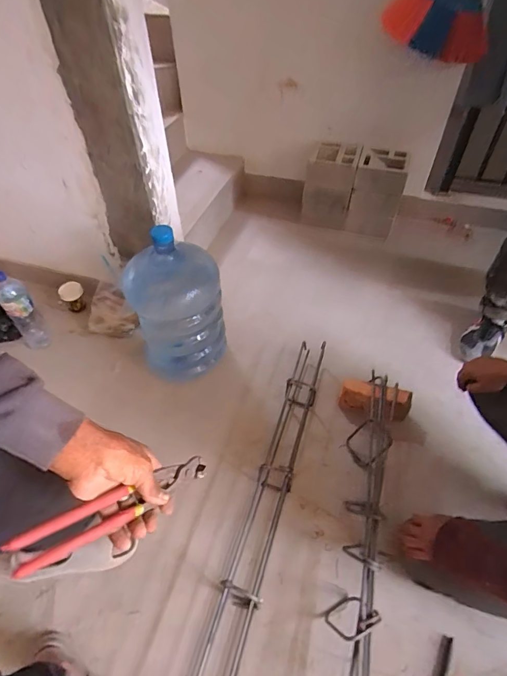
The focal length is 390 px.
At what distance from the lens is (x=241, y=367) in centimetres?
127.9

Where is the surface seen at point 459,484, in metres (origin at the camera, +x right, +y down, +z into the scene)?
(0.553, 0.392, 1.061)

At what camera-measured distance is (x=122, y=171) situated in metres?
1.054

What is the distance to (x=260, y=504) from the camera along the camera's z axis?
997 millimetres

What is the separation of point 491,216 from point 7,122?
1.760 metres

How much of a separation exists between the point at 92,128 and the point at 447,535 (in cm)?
122.0

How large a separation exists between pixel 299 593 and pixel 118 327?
95.6 cm

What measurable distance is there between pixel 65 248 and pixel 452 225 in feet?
5.156

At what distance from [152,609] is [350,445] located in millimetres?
610

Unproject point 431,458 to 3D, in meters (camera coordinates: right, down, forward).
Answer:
(0.501, 0.339, 1.114)

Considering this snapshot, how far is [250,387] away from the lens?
1.225m

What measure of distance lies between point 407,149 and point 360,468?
1291mm

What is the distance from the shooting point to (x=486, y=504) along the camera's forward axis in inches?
39.91

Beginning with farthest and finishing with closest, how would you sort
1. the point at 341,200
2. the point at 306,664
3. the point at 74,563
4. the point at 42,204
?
the point at 341,200 > the point at 42,204 > the point at 74,563 > the point at 306,664

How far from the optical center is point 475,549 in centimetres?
72.2

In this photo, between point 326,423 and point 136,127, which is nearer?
point 136,127

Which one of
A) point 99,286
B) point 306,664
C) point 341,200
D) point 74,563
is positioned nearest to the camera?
point 306,664

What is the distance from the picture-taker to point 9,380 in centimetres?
35.5

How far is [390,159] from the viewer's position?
1538mm

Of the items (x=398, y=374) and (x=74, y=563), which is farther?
(x=398, y=374)

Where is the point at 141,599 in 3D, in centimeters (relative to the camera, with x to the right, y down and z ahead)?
(-25.1, 58.4, 87.4)

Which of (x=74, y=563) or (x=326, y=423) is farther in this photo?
(x=326, y=423)

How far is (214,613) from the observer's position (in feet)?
2.782
